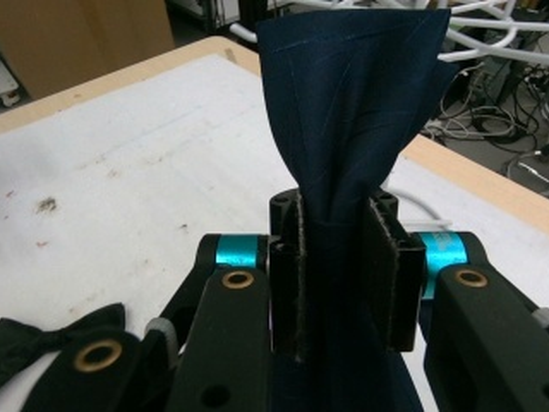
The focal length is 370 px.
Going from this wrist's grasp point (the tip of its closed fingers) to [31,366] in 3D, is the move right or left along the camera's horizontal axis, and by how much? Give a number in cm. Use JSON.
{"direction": "left", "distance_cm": 19.7}

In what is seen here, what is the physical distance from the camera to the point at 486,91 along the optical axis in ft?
5.048

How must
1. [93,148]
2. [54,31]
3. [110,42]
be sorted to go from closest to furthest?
1. [93,148]
2. [54,31]
3. [110,42]

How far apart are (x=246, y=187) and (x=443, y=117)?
4.606 feet

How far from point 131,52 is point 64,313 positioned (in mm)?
1838

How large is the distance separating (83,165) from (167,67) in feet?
0.909

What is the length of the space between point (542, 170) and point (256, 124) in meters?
1.208

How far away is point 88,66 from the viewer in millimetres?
1786

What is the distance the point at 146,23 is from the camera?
5.996 ft

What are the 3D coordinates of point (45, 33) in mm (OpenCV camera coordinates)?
(-972, -734, 1619)

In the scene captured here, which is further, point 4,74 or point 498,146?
point 4,74

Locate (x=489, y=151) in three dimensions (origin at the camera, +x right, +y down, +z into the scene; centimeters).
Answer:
(83.6, -21.0, 140.3)

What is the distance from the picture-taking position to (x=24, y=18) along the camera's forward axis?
155.0 cm

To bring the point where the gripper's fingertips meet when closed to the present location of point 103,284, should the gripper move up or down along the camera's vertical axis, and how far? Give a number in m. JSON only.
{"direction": "down", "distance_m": 0.063}

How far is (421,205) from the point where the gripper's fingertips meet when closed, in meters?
0.302

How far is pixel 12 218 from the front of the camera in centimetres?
39.6

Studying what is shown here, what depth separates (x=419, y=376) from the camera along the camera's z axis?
0.267 m

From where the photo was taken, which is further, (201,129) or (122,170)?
(201,129)

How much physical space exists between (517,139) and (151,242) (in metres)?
1.573

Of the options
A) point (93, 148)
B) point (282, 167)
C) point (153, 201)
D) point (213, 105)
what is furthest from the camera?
point (213, 105)

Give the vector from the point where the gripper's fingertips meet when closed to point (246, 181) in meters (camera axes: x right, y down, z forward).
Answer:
(-0.045, -0.034, 0.308)

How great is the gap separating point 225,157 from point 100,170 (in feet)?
0.478

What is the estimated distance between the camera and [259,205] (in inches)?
15.45

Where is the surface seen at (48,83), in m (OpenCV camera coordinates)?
(-1.024, -0.559, 1.733)

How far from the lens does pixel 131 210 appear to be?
39.8cm

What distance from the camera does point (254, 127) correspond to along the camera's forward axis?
0.488 metres

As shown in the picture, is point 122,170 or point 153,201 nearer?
point 153,201
